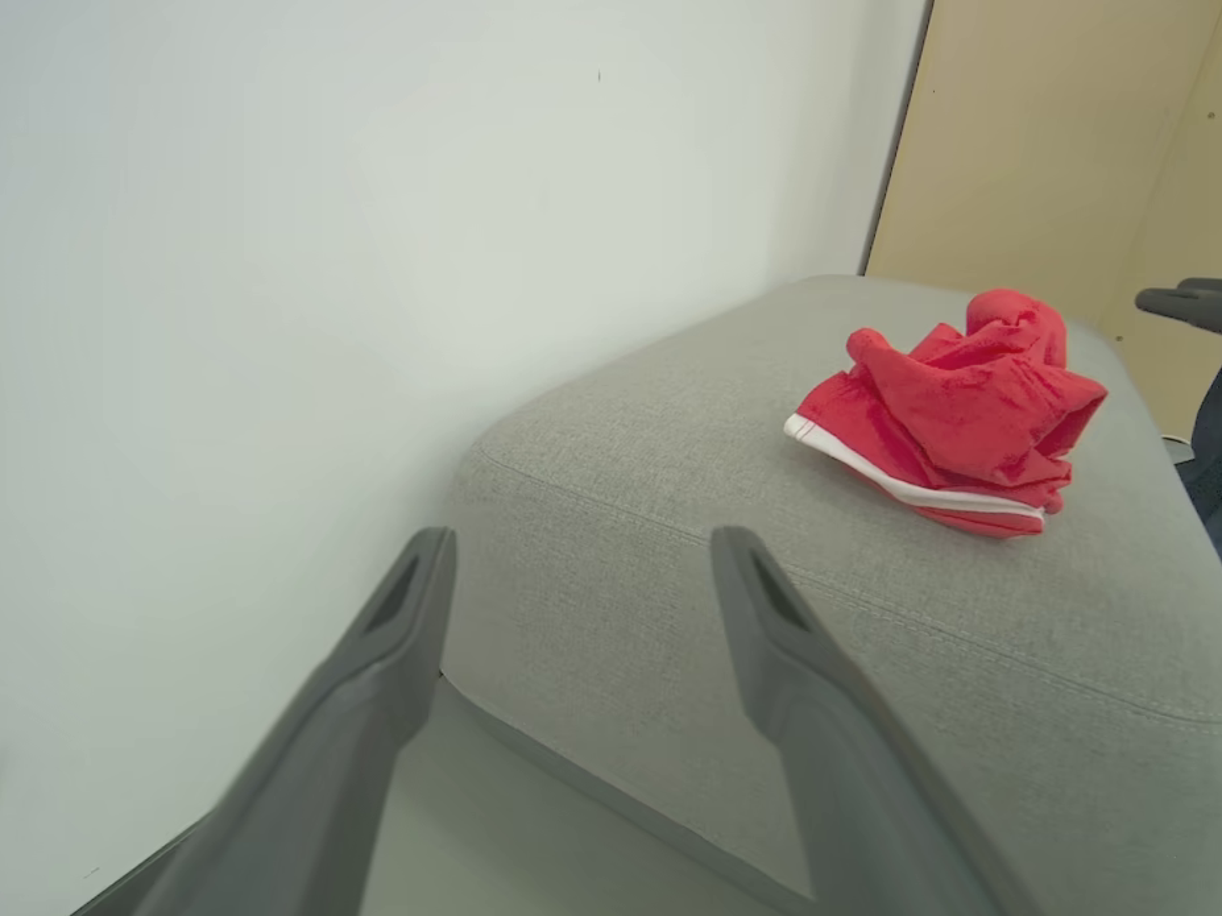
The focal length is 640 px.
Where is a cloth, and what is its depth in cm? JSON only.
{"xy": [962, 411], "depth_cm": 34.2}
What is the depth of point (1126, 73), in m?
1.24
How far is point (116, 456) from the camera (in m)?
0.35
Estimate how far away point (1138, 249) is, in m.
1.36
